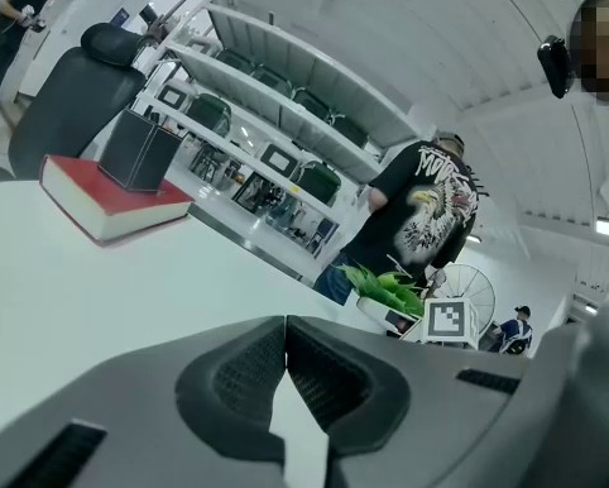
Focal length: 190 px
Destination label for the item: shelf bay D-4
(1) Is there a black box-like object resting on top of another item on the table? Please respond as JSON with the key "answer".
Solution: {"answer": "yes"}
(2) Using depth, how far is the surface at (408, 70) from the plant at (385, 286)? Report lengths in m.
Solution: 2.445
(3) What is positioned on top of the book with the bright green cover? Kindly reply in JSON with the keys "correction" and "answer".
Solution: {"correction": "The book's cover is red, not green.", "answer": "a black box-like object"}
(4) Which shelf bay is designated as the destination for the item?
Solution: The designated destination is shelf bay D-4.
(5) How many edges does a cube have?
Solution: A cube has twelve edges.
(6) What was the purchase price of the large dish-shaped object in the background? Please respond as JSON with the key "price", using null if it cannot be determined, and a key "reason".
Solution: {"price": null, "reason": "The photo does not show what the object cost."}
